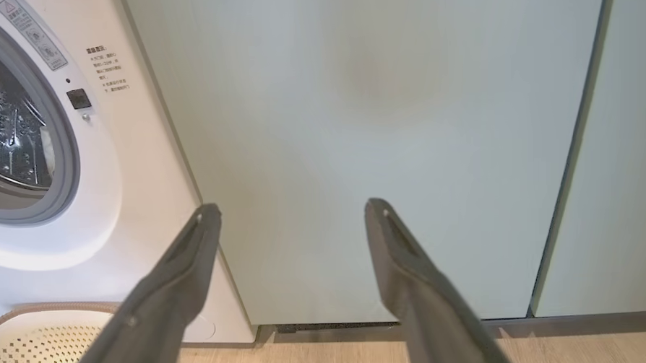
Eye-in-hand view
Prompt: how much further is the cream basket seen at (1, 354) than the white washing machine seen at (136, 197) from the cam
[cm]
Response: 12.4

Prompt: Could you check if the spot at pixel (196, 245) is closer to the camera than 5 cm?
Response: No

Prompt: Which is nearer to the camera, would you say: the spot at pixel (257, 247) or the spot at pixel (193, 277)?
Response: spot at pixel (193, 277)

